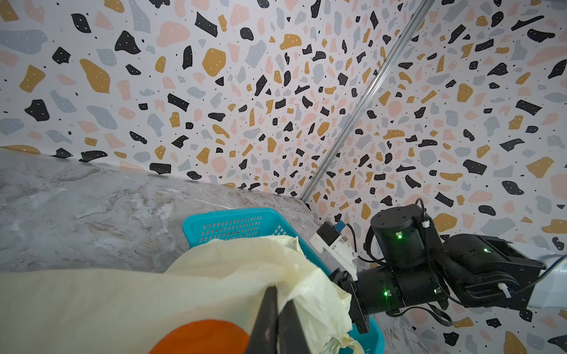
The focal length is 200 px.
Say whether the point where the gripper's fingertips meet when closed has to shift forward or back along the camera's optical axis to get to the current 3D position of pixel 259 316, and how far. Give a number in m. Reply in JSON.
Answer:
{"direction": "back", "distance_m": 0.019}

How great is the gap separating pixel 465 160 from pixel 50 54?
109.0 cm

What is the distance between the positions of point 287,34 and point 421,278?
63.0cm

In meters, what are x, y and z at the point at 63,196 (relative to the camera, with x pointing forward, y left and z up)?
(0.376, 0.410, -0.016)

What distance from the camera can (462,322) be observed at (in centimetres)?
59.5

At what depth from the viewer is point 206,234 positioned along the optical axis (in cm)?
38.9

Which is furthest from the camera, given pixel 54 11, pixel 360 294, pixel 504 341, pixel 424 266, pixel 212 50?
pixel 504 341

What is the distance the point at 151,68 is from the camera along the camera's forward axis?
18.06 inches

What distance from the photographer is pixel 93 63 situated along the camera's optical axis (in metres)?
0.408

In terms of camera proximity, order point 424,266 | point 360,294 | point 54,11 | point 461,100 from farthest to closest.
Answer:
point 461,100, point 54,11, point 360,294, point 424,266

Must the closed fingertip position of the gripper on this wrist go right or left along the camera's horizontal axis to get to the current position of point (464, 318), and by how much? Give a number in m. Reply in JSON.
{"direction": "right", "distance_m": 0.554}

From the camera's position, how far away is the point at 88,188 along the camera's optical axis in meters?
0.418

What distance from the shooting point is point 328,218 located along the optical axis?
95.4 cm

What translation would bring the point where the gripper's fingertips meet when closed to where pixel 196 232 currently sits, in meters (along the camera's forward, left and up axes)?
(0.269, 0.151, -0.026)

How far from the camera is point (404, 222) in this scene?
25.5 cm

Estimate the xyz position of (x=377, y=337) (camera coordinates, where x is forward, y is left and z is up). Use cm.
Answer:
(35.8, -17.7, -25.4)

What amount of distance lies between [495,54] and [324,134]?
0.568 m

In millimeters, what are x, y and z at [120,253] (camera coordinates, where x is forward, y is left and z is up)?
(348, 279, -109)

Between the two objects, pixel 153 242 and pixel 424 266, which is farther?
pixel 153 242

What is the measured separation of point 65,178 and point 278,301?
551 millimetres

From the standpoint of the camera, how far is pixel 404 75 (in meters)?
0.796

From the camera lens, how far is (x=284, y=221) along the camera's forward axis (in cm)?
51.8

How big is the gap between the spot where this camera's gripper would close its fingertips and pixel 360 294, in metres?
0.253

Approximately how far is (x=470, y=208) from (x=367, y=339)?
1.832 ft

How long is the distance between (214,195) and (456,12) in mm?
1018

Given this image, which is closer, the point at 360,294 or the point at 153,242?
the point at 360,294

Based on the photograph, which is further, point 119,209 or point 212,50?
point 212,50
